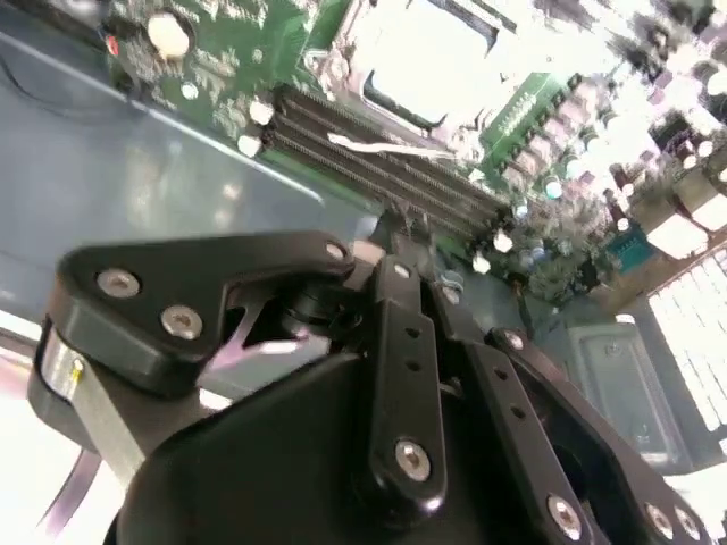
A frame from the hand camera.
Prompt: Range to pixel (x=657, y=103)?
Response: 24.4 cm

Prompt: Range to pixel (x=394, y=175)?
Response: 29.4 cm

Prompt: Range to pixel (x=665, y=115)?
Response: 24.7 cm

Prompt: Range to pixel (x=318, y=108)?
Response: 27.0 cm

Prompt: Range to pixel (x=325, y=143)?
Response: 28.5 cm

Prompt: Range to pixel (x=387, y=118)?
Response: 26.8 cm

